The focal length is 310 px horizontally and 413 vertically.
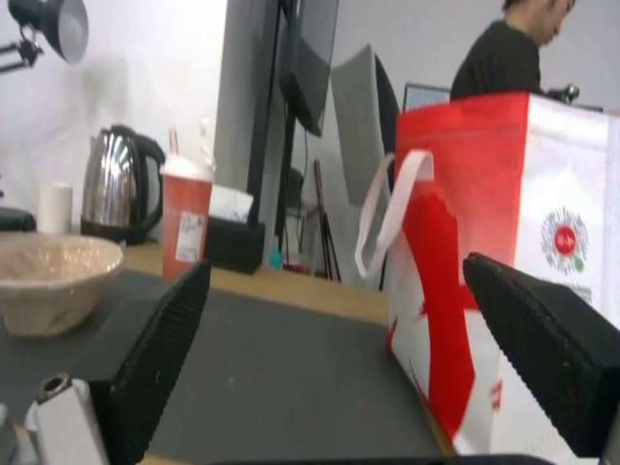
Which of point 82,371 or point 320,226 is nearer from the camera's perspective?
point 82,371

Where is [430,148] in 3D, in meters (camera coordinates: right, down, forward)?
(0.129, -0.070, 0.342)

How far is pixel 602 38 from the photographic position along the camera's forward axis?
2.876m

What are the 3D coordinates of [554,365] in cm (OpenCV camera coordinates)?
(6.2, 2.5, 8.0)

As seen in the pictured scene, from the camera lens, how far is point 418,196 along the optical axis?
0.362 meters

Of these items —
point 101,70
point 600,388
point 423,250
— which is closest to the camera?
point 600,388

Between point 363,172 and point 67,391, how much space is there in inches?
78.73

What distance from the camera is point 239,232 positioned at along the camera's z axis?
0.807 metres

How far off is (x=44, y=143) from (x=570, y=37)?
393.6 cm

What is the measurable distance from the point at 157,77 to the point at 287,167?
769 millimetres

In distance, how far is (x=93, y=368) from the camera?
0.070 m

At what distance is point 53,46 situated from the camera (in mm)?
714

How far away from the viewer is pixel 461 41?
3136mm

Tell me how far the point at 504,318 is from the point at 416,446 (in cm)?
29.5

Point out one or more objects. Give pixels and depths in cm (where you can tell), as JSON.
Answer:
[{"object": "beige lidded bowl", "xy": [51, 277]}, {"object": "straw", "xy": [173, 141], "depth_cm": 51.4}, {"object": "takeout bag", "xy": [516, 259]}]

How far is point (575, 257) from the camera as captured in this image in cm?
29.0

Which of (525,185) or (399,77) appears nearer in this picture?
(525,185)

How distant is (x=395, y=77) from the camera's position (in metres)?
3.210
